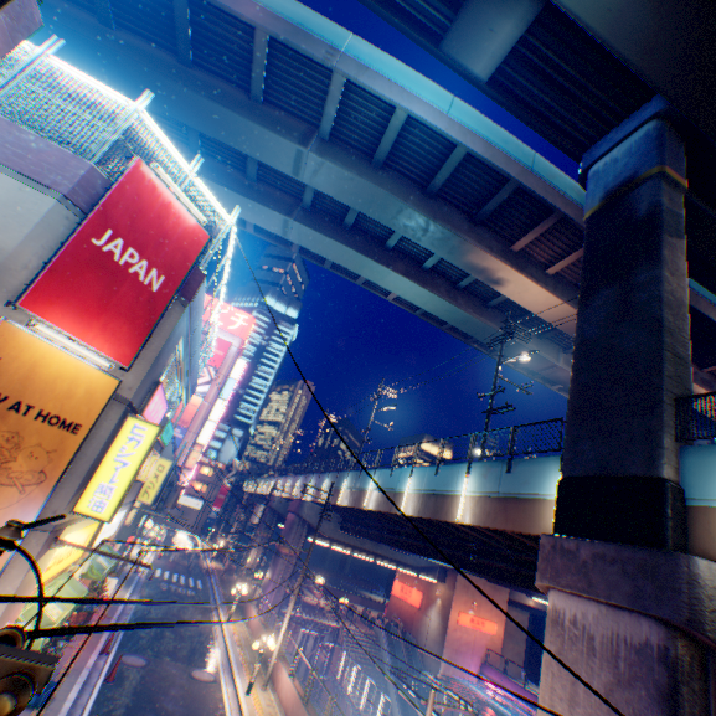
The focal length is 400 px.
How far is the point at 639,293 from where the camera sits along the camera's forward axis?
39.1 ft

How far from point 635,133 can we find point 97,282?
19353 millimetres

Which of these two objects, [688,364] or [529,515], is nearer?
[688,364]

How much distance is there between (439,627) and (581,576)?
35.3m

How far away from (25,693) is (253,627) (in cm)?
3145

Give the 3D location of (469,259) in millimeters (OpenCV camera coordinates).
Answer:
(6412, -5604, 22299)

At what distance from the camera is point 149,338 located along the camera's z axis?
1024 centimetres

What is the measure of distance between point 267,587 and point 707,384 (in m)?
37.2

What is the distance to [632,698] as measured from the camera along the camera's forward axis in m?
7.90

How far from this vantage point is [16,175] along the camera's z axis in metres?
8.18

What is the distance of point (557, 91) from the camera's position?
16.0m

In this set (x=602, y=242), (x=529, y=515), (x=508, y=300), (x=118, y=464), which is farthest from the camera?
(x=508, y=300)

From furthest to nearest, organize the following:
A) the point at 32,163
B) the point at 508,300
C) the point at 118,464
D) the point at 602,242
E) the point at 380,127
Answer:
1. the point at 508,300
2. the point at 380,127
3. the point at 602,242
4. the point at 118,464
5. the point at 32,163

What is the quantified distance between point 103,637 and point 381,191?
25.3 meters

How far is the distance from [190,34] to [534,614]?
58024 millimetres

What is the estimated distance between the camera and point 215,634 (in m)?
25.4

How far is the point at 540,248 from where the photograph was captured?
22083 mm

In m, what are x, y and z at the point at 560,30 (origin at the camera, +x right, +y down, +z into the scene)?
(7.54, -12.18, 14.25)

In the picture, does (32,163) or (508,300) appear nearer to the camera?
(32,163)

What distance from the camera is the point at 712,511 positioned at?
854 cm

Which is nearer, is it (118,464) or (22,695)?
(22,695)

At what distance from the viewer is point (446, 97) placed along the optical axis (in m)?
18.4

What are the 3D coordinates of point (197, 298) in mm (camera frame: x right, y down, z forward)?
(-4756, -1794, 12014)
